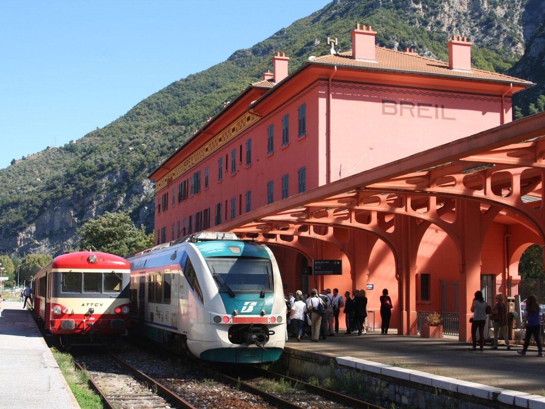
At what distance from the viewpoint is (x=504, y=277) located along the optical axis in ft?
81.8

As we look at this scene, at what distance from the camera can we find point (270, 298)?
15.5m

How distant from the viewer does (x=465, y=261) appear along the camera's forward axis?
18.1 m

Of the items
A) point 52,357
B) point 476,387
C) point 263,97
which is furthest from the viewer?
point 263,97

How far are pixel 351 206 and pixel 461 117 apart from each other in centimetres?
1208

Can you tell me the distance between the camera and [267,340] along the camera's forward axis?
15140mm

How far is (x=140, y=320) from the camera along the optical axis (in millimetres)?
21842

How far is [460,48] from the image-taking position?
3039 cm

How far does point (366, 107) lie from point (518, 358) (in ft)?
48.5

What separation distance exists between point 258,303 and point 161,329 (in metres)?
4.60

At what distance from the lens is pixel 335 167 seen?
2654 cm

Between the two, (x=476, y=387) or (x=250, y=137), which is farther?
(x=250, y=137)

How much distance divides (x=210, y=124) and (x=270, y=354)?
1016 inches

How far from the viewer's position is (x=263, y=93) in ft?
110

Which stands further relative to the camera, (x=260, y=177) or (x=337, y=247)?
(x=260, y=177)

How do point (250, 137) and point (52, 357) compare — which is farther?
point (250, 137)

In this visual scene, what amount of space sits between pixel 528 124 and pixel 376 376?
495cm

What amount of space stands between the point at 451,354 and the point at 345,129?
13.3 metres

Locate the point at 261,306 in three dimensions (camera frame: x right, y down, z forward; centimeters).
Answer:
(-24, 221, 1525)

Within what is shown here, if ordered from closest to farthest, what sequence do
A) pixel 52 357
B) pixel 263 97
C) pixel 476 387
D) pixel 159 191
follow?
pixel 476 387, pixel 52 357, pixel 263 97, pixel 159 191

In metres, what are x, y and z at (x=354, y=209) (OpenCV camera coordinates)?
(2.27, 0.15, 19.63)

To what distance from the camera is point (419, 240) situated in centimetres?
2055

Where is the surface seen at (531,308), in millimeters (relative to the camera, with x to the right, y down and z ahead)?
(5254, 2100, 14351)
